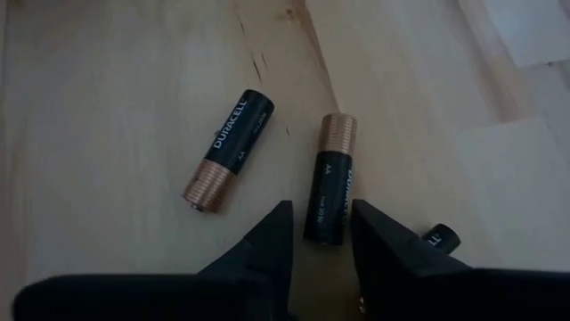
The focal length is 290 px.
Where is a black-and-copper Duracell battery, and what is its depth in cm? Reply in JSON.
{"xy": [244, 125], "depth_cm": 10.8}
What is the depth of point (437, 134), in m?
0.126
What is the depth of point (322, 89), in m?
0.128
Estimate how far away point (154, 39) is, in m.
0.131
